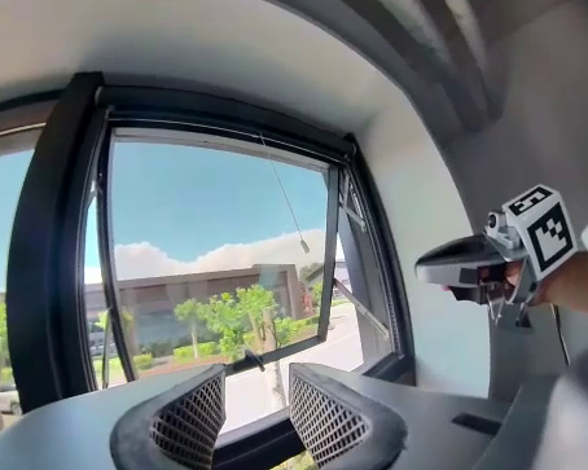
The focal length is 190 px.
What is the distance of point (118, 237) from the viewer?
1.206ft

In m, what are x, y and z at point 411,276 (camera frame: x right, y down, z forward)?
(0.399, 0.127, 0.621)

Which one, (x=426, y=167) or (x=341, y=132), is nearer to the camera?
(x=426, y=167)

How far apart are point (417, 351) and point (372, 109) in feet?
2.944

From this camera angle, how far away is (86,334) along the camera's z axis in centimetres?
17.3

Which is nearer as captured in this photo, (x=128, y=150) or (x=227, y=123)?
(x=128, y=150)

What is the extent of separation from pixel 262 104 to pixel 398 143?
0.481m

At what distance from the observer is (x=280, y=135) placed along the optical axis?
62.8 cm

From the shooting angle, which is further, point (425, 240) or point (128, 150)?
point (425, 240)

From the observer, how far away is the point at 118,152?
1.270 ft

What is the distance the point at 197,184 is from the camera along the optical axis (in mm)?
504

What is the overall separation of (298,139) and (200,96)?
13.42 inches

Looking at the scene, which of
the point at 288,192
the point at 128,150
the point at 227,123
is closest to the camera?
the point at 128,150

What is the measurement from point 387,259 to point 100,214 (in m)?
0.875

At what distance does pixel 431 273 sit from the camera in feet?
0.650

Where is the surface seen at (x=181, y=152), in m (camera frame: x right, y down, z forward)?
(-0.304, -0.247, 0.490)

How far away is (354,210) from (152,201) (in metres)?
0.681

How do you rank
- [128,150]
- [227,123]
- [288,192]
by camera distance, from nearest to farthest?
1. [128,150]
2. [227,123]
3. [288,192]

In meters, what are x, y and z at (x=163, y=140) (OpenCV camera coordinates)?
(-0.349, -0.282, 0.463)

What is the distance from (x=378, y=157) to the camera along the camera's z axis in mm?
725

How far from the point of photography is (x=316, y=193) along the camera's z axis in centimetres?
78.2

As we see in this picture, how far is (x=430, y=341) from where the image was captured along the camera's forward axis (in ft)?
1.755

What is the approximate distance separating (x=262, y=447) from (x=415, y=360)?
23.05 inches
